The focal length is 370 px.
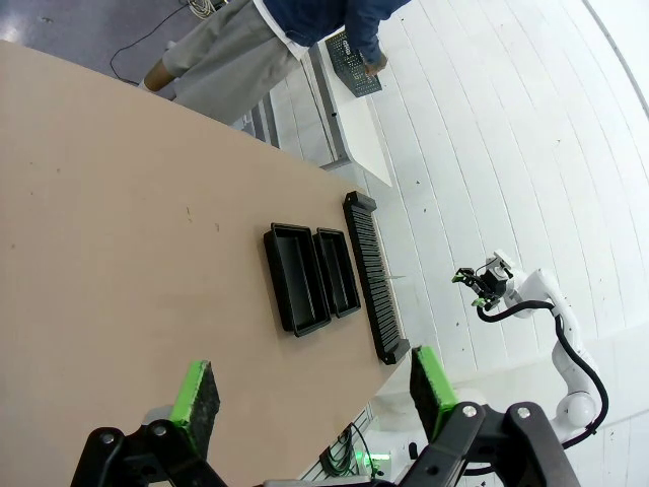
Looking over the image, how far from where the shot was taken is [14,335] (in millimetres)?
217

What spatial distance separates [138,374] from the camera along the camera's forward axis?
323 mm

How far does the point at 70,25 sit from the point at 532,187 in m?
2.507

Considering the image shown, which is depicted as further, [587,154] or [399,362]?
[587,154]

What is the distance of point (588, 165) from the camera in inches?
63.89

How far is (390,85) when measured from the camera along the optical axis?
85.91 inches

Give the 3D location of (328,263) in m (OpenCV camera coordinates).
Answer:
(0.010, 0.032, 0.793)

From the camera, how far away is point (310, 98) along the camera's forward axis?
247.0 cm

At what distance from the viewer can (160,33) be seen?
1765 millimetres

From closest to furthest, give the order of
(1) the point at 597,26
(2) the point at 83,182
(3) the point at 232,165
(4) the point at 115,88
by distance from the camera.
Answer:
(2) the point at 83,182 < (4) the point at 115,88 < (3) the point at 232,165 < (1) the point at 597,26

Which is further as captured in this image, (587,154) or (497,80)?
(497,80)

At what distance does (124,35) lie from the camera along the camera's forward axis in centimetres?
150.0

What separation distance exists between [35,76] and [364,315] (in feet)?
2.757

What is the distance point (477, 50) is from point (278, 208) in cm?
202.5

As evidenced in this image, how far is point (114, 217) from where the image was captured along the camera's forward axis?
34.6 cm

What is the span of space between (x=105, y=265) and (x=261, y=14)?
1049mm

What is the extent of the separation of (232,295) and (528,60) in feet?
7.401

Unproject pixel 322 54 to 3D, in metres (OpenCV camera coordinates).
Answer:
(-0.001, -0.785, 1.341)

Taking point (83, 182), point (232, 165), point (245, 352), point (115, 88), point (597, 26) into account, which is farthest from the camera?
point (597, 26)

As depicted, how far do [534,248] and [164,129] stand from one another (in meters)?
1.895

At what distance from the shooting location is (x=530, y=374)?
5.714 ft

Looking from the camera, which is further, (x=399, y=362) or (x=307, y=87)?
(x=307, y=87)

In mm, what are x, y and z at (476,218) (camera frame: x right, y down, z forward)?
(853, -167, 1924)
